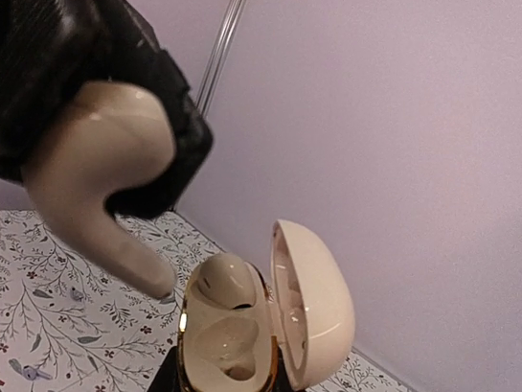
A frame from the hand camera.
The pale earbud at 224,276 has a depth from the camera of 3.3 in.
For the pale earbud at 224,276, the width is 0.6 in.
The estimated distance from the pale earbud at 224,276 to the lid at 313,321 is 1.2 in.
